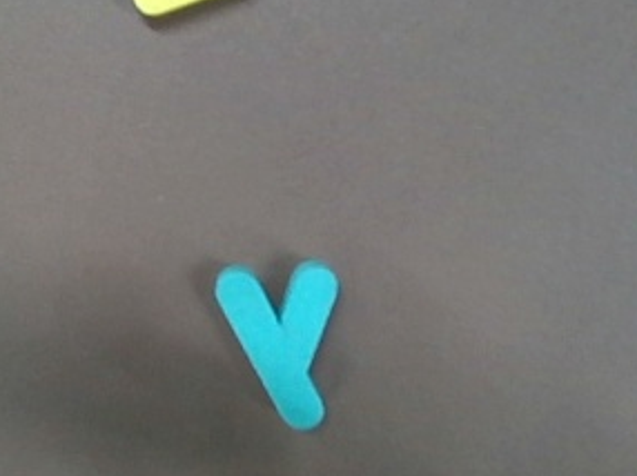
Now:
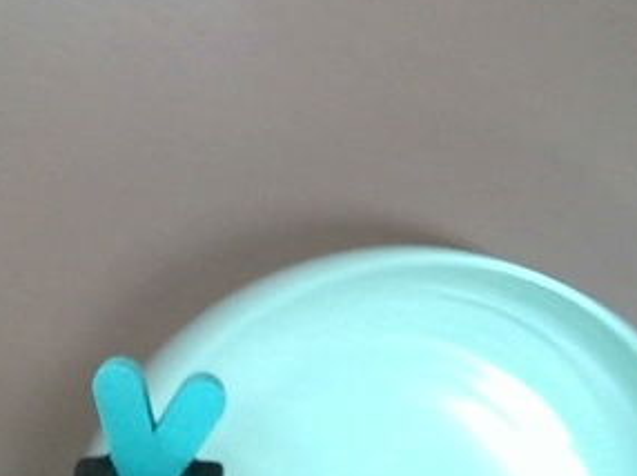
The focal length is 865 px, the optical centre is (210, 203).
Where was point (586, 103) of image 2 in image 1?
out of view
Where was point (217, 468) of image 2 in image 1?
on the gripper
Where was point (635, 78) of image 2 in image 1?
out of view
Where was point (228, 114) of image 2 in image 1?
out of view
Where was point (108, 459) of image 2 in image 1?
on the gripper
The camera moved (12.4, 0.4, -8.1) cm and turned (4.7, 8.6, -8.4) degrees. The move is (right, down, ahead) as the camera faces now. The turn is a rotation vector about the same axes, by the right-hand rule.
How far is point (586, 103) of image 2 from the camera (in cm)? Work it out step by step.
Match in image 1: out of view, so can't triangulate
Depth ≈ 27.8 cm
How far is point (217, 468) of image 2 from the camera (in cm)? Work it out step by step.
Match in image 1: it moves with the camera, so can't triangulate
Depth ≈ 15.4 cm
